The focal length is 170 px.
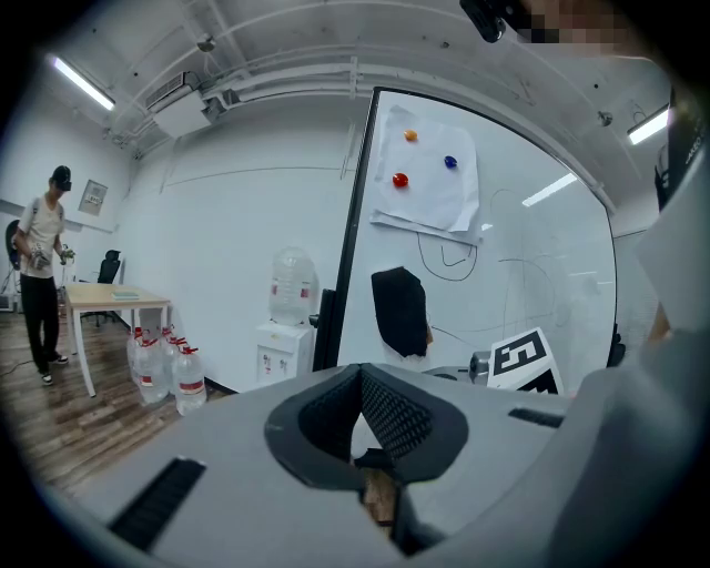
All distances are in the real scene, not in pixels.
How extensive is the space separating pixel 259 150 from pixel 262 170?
32.2cm

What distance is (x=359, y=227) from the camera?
0.28m

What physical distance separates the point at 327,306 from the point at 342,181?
4.290 ft

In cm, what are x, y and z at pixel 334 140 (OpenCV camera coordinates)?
(-20.5, -134.2, 129.0)

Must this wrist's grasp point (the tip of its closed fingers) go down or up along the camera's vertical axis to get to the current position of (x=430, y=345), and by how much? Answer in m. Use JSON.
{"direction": "down", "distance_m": 0.056}

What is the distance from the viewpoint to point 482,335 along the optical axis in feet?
0.87

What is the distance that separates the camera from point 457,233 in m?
0.27

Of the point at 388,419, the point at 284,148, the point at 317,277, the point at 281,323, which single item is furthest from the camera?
the point at 284,148

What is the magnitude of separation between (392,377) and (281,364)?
1047 millimetres

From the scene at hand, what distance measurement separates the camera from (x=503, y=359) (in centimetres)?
12.9

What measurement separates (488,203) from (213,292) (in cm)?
179.7

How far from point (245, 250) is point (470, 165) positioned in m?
1.48

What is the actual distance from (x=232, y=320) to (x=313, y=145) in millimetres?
1707

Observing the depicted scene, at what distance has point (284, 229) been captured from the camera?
1.21m

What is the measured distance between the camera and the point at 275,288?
99.8cm

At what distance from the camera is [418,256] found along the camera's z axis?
27.6cm

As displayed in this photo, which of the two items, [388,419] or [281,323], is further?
[281,323]

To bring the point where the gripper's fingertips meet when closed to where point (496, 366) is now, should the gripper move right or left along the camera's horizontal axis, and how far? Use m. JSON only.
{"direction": "right", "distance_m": 0.134}

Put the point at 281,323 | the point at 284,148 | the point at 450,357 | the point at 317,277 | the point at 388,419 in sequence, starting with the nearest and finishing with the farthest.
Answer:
1. the point at 388,419
2. the point at 450,357
3. the point at 281,323
4. the point at 317,277
5. the point at 284,148

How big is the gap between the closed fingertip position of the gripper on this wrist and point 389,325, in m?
0.13

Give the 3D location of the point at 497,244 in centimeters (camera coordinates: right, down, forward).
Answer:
(28.3, -7.7, 27.4)

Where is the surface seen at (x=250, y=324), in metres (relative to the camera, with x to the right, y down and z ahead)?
(-0.812, 0.321, 1.138)

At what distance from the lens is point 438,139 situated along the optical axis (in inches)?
11.35

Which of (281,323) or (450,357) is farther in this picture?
(281,323)

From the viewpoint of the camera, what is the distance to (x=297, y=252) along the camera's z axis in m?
1.05

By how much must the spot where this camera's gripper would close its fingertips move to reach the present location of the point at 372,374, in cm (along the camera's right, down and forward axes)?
(0.2, 0.2, -1.7)
